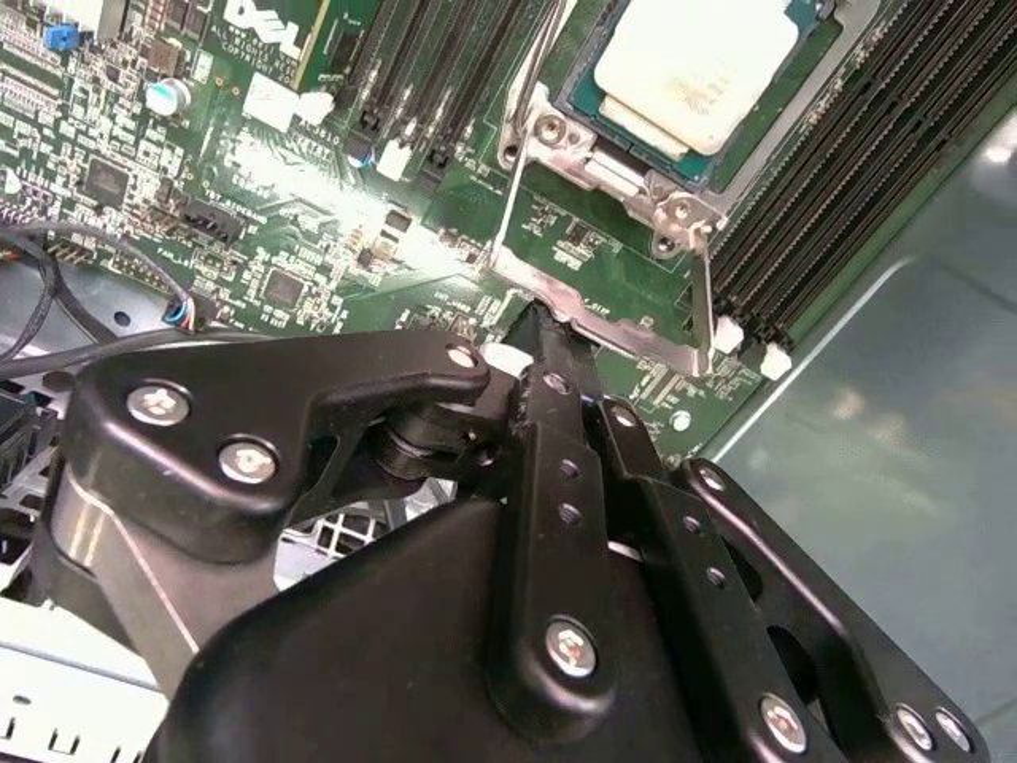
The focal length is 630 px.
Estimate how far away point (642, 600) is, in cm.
8.4
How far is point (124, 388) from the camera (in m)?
0.069
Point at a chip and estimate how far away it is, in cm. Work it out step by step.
Pixel: (107, 183)
Endpoints: (86, 177), (125, 190)
Apparent size = √((125 - 86)² + (190 - 177)²) = 41 px
Real size ≈ 1.2 cm
Distance from the camera = focal length · real size / apparent size = 630 · 1.2 / 41 = 18.4 cm
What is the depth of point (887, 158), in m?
0.184
